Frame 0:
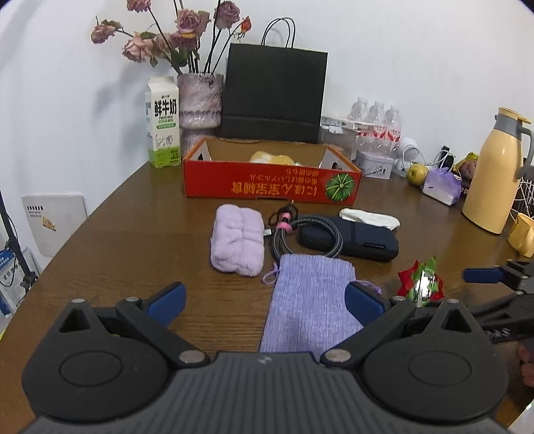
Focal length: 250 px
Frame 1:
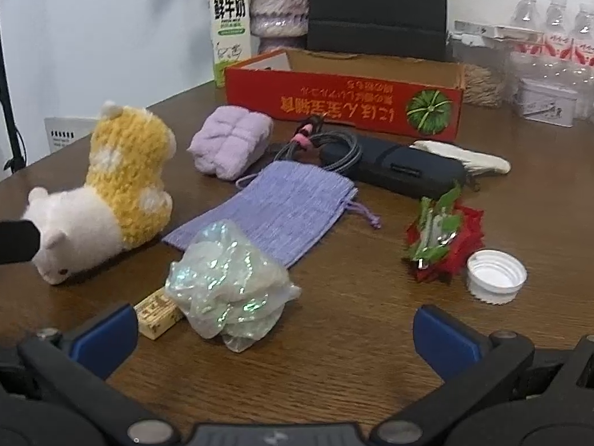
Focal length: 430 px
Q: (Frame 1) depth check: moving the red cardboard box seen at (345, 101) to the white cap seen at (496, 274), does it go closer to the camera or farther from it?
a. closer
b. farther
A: a. closer
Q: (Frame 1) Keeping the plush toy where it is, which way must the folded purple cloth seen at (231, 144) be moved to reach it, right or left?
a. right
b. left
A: b. left
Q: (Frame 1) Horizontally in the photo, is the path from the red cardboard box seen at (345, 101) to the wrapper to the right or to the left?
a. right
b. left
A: b. left
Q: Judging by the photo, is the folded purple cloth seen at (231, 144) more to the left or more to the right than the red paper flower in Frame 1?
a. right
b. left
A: b. left
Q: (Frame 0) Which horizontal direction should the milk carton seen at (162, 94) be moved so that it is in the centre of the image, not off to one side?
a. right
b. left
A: a. right
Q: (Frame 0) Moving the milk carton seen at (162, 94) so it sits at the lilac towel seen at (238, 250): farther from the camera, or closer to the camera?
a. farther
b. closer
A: b. closer
